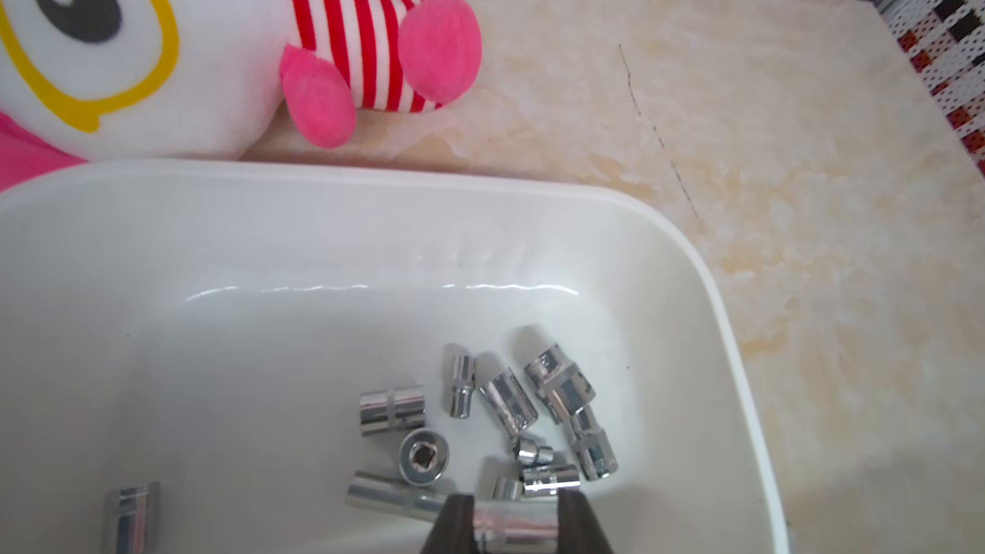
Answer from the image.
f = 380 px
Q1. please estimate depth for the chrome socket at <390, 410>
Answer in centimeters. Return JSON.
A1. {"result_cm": 16.2}

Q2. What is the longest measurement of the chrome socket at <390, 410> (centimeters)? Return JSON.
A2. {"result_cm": 2.7}

